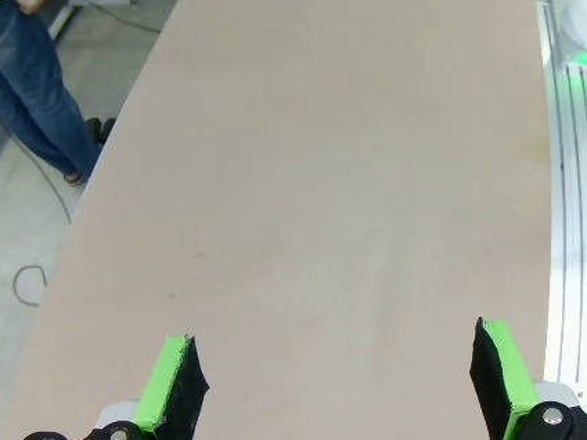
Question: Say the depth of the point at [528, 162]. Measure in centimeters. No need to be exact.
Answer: 60

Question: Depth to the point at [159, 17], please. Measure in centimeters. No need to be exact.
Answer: 220

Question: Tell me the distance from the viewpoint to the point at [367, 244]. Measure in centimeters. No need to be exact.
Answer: 58

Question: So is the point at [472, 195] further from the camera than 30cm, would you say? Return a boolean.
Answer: True

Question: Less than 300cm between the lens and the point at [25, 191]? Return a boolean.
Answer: True

